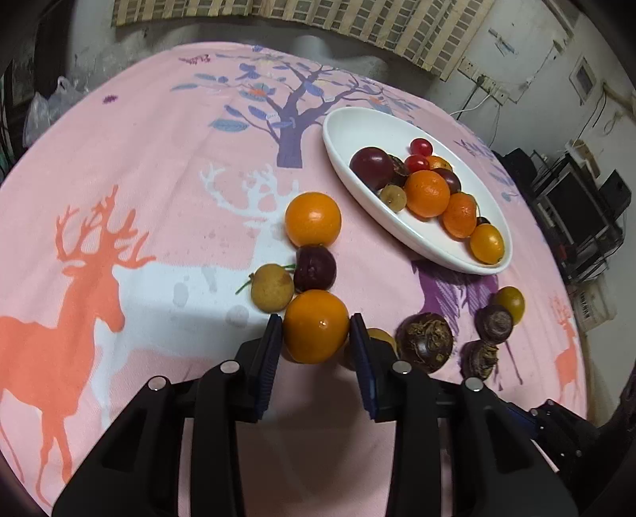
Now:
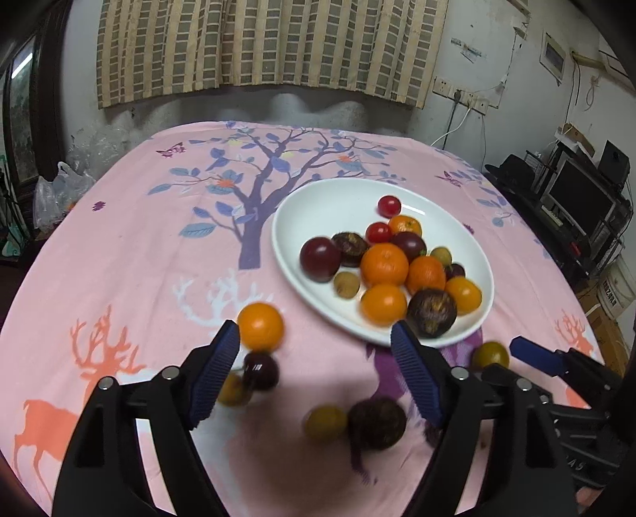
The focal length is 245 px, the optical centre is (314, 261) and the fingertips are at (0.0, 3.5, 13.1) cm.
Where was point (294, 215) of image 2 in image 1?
[341, 127]
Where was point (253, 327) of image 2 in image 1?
[310, 217]
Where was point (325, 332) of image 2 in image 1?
[375, 239]
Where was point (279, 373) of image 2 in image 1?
[337, 270]
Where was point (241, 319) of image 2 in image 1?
[292, 211]
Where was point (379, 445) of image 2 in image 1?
[432, 365]
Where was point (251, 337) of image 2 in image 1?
[306, 229]
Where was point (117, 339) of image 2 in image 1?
[121, 224]
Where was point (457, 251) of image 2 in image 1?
[478, 205]
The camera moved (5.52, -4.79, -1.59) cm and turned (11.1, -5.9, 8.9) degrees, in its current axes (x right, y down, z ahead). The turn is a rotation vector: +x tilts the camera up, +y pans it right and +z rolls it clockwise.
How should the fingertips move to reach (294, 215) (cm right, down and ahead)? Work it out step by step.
In image 1: (341, 127)
Lens distortion: large, but it mostly cancels out here
Corrected for the turn = (341, 127) rotated by (-11.1, 5.9, -8.9) degrees = (347, 178)
Shift in x = 347 − 294 = 53 px
Pixels from centre = 347 − 314 = 33 px
Depth = (focal length × move right − pixels from centre × move ahead) / shift = (245 × 5.52 − 33 × (-1.59)) / 53 = (1352.4 − (-52.47)) / 53 = 1404.87 / 53 = 26.5 cm
Right of the camera = (x − centre x) × depth / focal length = (294 − 314) × 26.5 / 245 = -2.2 cm
Down from the camera = (y − centre y) × depth / focal length = (215 − 261) × 26.5 / 245 = -5.0 cm
Offset = (right, down, depth) − fingertips = (-2.2, -5.0, 26.5) − (0.0, 3.5, 13.1) = (-2.2, -8.5, 13.4) cm
Between the fingers? no
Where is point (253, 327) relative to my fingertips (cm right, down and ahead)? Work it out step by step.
In image 1: (310, 217)
Lens distortion: small
Corrected for the turn = (310, 217) rotated by (-11.1, 5.9, -8.9) degrees = (332, 264)
Shift in x = 332 − 253 = 79 px
Pixels from centre = 332 − 314 = 18 px
Depth = (focal length × move right − pixels from centre × move ahead) / shift = (245 × 5.52 − 18 × (-1.59)) / 79 = (1352.4 − (-28.62)) / 79 = 1381.02 / 79 = 17.5 cm
Right of the camera ≈ -4.6 cm
Down from the camera ≈ 4.9 cm
Offset = (right, down, depth) − fingertips = (-4.6, 4.9, 17.5) − (0.0, 3.5, 13.1) = (-4.6, 1.4, 4.4) cm
Between the fingers? no
